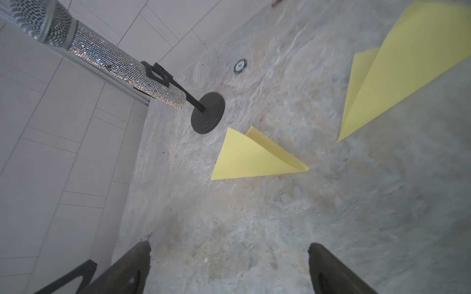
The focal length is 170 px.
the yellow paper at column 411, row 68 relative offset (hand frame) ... right by 8.8 in / up by 3.4 in / forward by 6.5 in
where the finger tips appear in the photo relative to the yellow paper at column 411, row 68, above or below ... below
